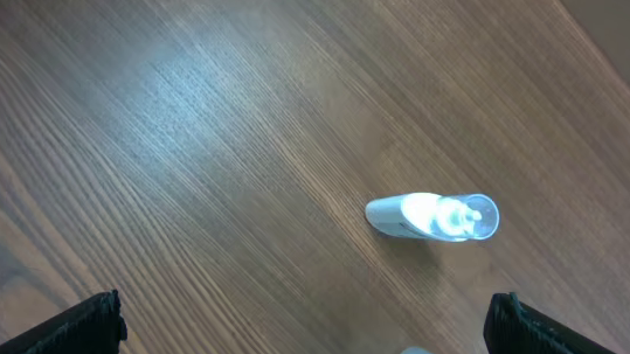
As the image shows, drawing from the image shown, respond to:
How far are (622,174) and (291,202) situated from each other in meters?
0.392

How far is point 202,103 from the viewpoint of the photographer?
1.185 feet

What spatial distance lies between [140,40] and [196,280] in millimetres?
233

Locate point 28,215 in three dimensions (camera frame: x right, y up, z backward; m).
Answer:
(-0.248, -0.033, -0.319)

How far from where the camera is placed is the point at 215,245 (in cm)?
34.7

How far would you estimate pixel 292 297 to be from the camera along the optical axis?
35.4cm

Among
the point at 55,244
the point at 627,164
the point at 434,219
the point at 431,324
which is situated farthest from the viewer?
the point at 627,164

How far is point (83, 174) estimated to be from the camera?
332mm

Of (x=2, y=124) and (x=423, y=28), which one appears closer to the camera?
(x=2, y=124)

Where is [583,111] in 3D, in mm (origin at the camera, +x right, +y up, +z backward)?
(315, 77, -449)

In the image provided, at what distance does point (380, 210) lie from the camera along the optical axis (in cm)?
34.5

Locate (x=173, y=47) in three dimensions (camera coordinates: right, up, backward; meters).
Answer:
(-0.137, 0.125, -0.362)

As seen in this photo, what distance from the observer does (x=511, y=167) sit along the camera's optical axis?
0.419 metres

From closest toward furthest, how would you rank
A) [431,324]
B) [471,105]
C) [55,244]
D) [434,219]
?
[434,219] < [55,244] < [431,324] < [471,105]

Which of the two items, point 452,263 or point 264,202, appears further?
point 452,263

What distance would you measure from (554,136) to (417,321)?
0.263 m

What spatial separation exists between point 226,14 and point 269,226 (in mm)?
215

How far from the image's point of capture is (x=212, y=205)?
0.351m

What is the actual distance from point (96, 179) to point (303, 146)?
0.628 ft

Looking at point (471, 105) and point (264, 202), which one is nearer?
point (264, 202)

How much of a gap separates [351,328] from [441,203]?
161 mm

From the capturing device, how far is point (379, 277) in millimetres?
373

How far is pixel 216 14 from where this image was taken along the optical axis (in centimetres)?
37.5
